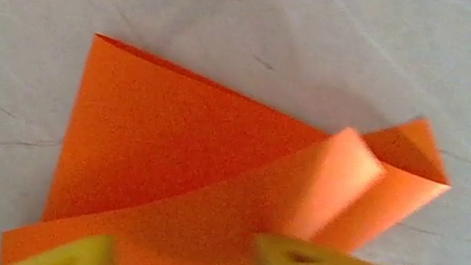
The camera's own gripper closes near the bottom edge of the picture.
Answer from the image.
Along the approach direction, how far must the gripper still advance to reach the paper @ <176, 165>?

About 0.03 meters.

